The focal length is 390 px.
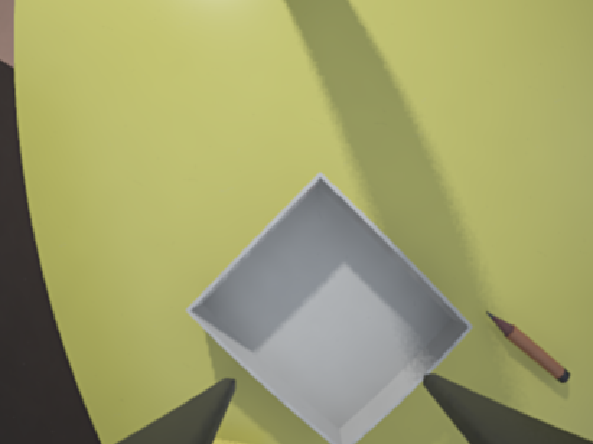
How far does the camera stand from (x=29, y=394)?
1.653 ft

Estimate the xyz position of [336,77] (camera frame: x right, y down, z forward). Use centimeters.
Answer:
(4.1, -14.7, 38.1)

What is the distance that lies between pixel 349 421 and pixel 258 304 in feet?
0.496

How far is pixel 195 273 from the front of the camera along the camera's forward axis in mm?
373

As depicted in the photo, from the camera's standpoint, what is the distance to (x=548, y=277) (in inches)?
14.53

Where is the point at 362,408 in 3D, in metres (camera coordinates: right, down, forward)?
(0.067, 0.187, 0.361)

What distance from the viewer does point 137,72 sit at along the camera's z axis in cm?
38.3

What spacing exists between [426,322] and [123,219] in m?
0.321

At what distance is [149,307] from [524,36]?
0.523 m

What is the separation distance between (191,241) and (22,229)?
0.490 meters

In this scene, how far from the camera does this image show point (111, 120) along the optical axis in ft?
1.251

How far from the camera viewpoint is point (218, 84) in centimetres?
38.2

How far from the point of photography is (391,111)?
0.379 m

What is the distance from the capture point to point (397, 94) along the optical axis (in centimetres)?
37.9
